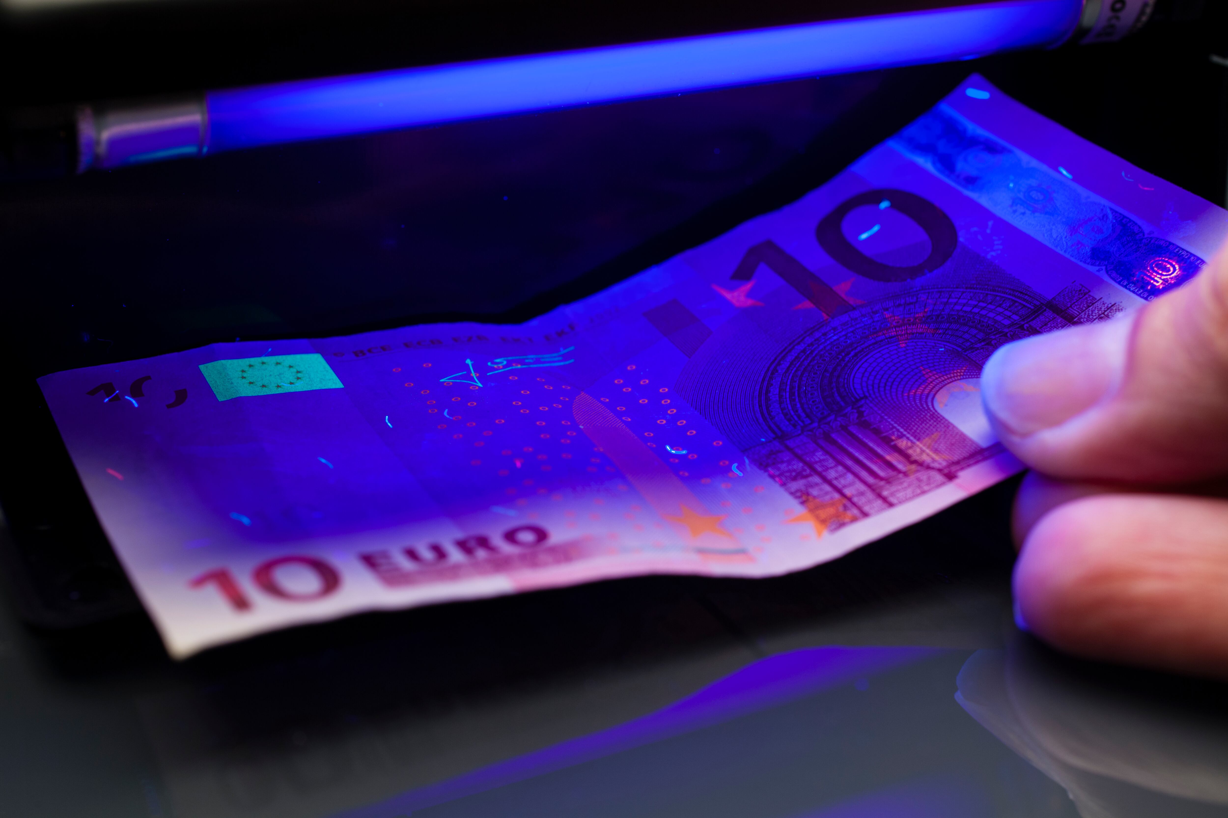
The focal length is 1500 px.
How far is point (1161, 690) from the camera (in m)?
0.160
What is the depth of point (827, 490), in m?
0.185
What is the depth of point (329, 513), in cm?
17.1
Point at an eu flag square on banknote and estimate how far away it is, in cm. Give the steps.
Position in the image: (269, 375)
Edges: (205, 378), (334, 373)
Size in pixels = √((334 − 205)² + (378 − 373)²) = 129 px
True size ≈ 1.7 cm
Depth = focal length × true size ÷ size in pixels = 1500 × 1.7 ÷ 129 = 19.8 cm
